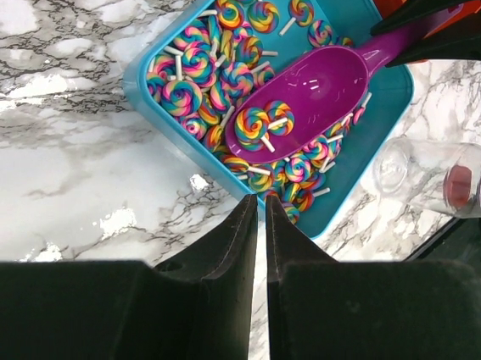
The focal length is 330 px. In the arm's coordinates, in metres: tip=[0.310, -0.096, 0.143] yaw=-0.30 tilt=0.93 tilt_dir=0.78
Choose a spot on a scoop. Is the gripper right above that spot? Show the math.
Scoop: pixel (325, 84)
Going straight down, the gripper lands at: (177, 173)
Error right in the image ~ 0.110 m
Error up in the image ~ 0.070 m
Image right, in the arm's axes = (cos(yaw), sin(yaw)) = (cos(-0.30), sin(-0.30)) = (0.955, -0.296)
Image up, in the arm's axes = (-sin(yaw), cos(yaw)) = (0.296, 0.955)
Move = error right * image right + error up * image up = 0.110 * (0.955, -0.296) + 0.070 * (0.296, 0.955) = (0.126, 0.034) m
New position = tip + move = (0.310, -0.096) + (0.126, 0.034) = (0.436, -0.062) m
Distance to move = sqrt(0.126**2 + 0.034**2) = 0.131 m
Lined up (within 0.02 m)? 0.131 >= 0.02, so no
